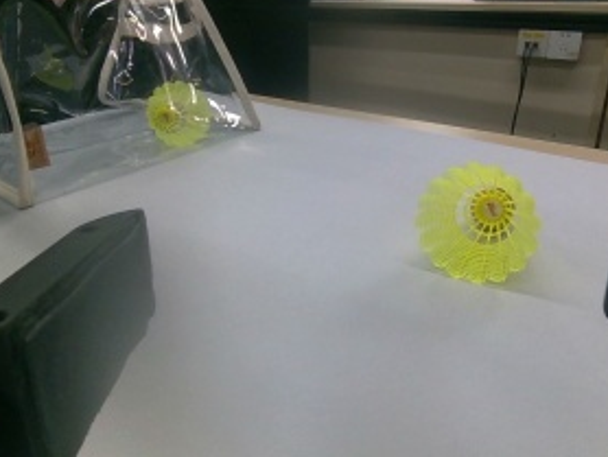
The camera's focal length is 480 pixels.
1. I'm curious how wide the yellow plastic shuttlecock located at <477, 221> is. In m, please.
About 0.064m, judging by the image.
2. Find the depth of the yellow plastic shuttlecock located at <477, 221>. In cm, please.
26.8cm, roughly.
